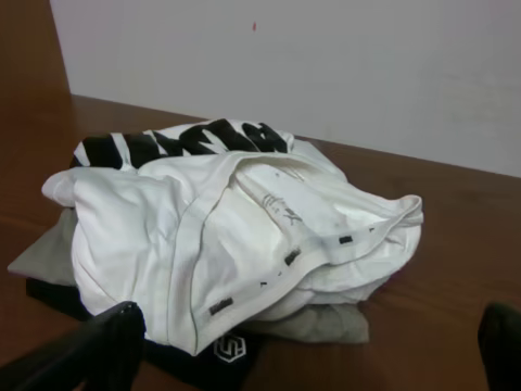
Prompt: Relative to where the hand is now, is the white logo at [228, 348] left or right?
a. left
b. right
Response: a

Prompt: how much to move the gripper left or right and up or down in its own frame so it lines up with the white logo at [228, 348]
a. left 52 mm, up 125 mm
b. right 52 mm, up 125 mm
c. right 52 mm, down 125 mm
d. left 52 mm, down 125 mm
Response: d

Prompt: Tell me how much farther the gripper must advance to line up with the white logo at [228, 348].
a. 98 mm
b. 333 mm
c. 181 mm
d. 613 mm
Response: a

